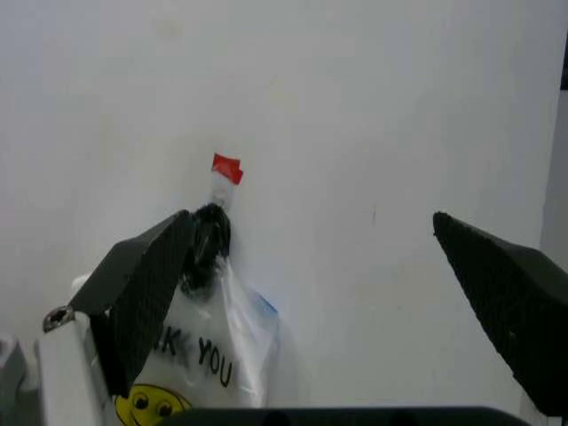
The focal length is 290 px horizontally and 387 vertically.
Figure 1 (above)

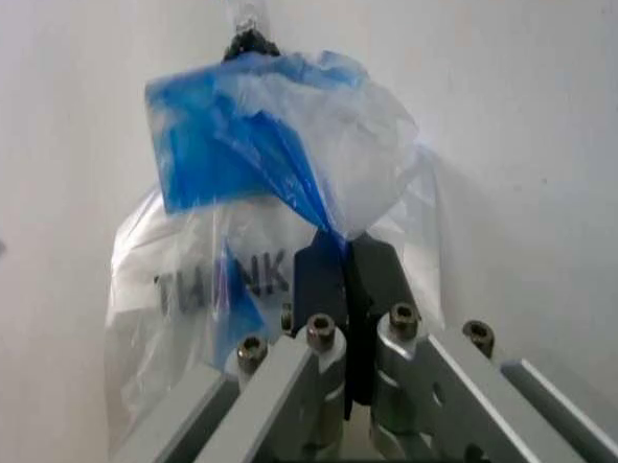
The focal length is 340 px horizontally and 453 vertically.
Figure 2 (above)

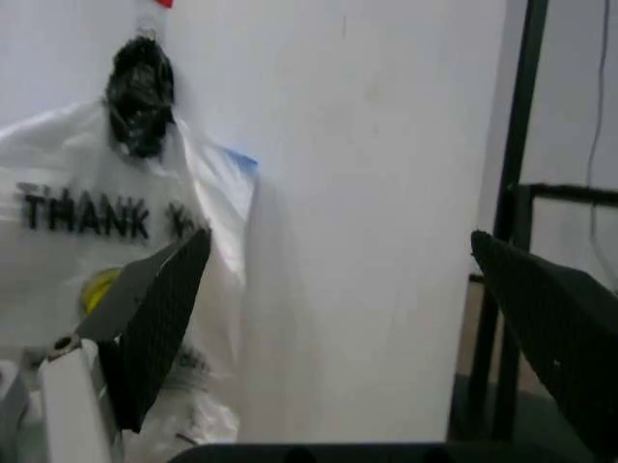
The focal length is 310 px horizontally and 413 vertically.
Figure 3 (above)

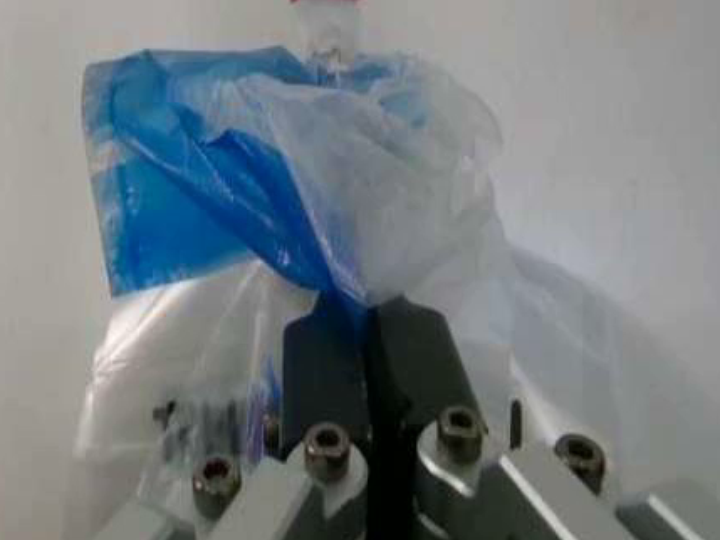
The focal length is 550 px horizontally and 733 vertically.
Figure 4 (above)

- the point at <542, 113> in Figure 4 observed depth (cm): 33
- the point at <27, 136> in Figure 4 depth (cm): 48
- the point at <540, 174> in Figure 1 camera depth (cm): 44
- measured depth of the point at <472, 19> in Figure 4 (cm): 35
